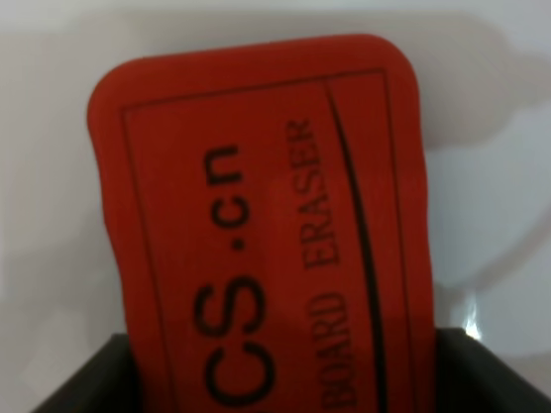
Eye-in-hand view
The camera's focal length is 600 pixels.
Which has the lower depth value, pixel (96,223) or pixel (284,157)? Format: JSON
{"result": "pixel (284,157)"}

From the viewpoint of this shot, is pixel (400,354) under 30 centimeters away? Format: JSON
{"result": true}

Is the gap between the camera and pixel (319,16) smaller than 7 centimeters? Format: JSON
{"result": false}

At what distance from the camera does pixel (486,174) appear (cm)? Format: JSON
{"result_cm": 14.8}

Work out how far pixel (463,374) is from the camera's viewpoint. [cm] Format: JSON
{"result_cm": 11.4}

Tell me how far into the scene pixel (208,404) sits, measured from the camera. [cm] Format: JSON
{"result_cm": 11.9}

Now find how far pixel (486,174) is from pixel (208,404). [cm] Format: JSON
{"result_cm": 8.5}

